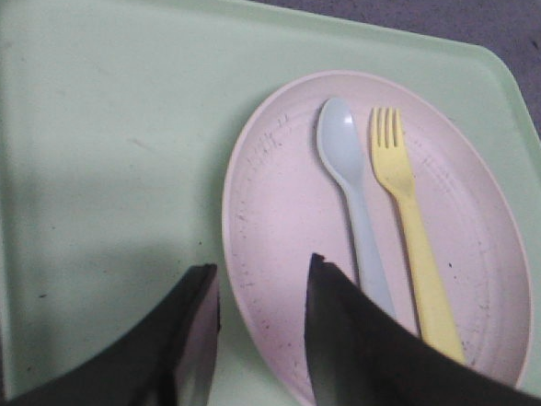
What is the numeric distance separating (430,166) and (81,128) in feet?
0.700

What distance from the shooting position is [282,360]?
0.198 m

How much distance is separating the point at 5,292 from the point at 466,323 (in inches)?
9.47

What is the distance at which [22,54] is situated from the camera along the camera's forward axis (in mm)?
199

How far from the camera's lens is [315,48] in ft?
0.956

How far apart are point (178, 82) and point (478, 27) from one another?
316 mm

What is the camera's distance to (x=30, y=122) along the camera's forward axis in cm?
19.2

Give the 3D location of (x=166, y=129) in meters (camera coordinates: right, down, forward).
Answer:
(-0.052, -0.036, 0.222)

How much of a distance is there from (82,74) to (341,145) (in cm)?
14.3

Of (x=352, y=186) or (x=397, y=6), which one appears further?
(x=397, y=6)

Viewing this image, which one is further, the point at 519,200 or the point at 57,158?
the point at 519,200

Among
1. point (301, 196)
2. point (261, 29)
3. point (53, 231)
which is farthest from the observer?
point (261, 29)

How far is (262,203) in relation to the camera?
0.231 metres

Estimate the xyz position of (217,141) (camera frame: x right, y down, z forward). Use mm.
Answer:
(-28, -32, 234)

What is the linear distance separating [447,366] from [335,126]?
204 mm

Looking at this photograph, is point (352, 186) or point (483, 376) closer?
point (483, 376)

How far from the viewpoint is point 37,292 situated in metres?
0.174

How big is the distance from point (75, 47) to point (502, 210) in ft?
0.869

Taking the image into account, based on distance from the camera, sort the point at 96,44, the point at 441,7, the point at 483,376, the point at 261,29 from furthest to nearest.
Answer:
1. the point at 441,7
2. the point at 261,29
3. the point at 96,44
4. the point at 483,376

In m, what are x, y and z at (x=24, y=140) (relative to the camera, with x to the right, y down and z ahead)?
(-0.103, -0.026, 0.189)

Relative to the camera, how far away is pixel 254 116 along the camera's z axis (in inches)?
8.53

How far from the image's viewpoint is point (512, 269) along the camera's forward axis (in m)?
0.282

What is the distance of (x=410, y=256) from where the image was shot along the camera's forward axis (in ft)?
0.862
